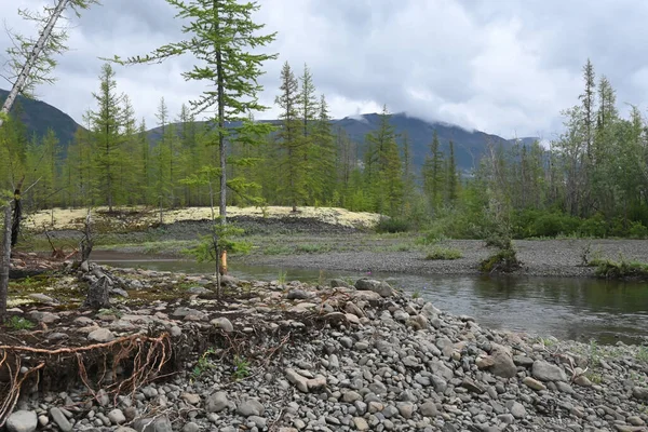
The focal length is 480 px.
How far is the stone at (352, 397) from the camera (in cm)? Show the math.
Edges: (341, 395), (362, 398)
Real span ≈ 21.1 cm
Apparent span = √((362 − 341)² + (398 − 395)²) = 21 px
Distance = focal length × real span / apparent span = 480 × 21.1 / 21 = 482.3 cm
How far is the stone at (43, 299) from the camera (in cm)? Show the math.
Edges: (28, 294), (58, 303)
Real span ≈ 41.1 cm
Apparent span = √((58 − 28)² + (303 − 294)²) = 31 px
Distance = focal length × real span / apparent span = 480 × 41.1 / 31 = 636.4 cm
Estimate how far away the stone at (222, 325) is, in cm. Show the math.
Edges: (211, 319), (233, 330)
Real span ≈ 27.9 cm
Apparent span = √((233 − 211)² + (330 − 319)²) = 25 px
Distance = focal length × real span / apparent span = 480 × 27.9 / 25 = 535.7 cm
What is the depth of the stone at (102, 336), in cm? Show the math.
Edges: (87, 334), (114, 336)
Real span ≈ 26.2 cm
Apparent span = √((114 − 87)² + (336 − 334)²) = 27 px
Distance = focal length × real span / apparent span = 480 × 26.2 / 27 = 465.8 cm
